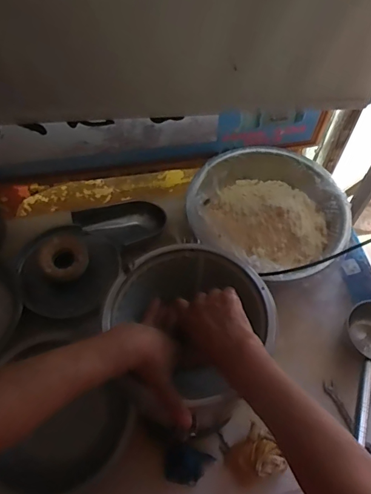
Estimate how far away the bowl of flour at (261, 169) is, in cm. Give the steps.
Edges: (185, 211), (351, 211)
True span: about 42.7 cm
Span in pixels = 351 - 185 = 166 px
Focal length: about 420 px
Depth = focal length * true span / span in pixels = 420 * 42.7 / 166 = 108.0 cm
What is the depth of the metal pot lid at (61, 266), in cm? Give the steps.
Edges: (15, 263), (120, 263)
True span: about 23.9 cm
Span in pixels = 120 - 15 = 105 px
Depth = focal length * true span / span in pixels = 420 * 23.9 / 105 = 95.6 cm
